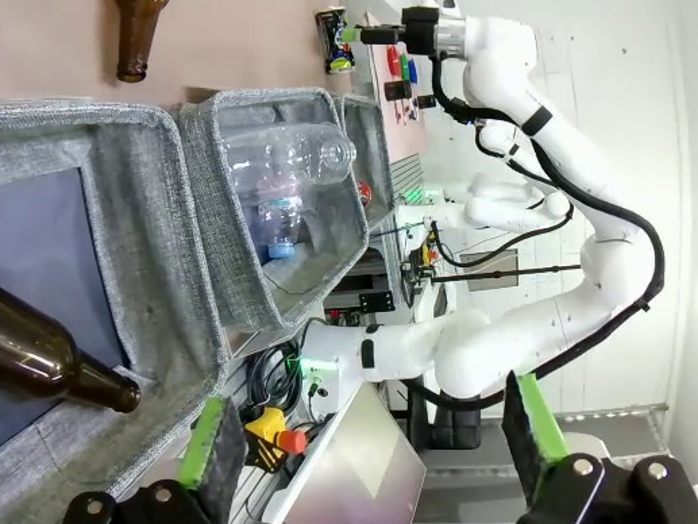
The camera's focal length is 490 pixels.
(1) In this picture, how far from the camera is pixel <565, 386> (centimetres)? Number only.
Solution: 377.3
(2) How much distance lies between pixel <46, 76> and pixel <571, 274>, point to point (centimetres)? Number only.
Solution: 357.0
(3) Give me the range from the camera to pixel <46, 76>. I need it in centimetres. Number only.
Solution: 29.8
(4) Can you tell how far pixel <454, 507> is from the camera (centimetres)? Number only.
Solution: 328.0
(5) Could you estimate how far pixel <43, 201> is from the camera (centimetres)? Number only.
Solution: 29.6
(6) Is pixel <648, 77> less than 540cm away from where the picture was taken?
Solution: Yes.
